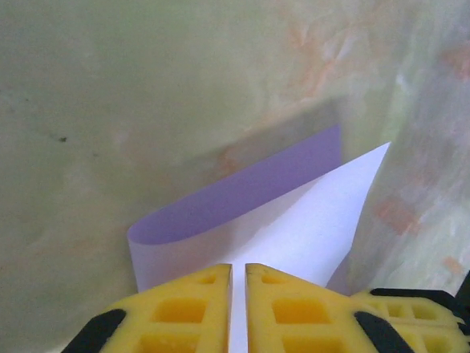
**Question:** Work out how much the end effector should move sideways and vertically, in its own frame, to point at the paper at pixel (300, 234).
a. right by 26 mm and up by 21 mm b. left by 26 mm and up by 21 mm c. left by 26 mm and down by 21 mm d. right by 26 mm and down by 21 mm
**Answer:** d

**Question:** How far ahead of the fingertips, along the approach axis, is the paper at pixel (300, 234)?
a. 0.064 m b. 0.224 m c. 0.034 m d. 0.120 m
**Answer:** c

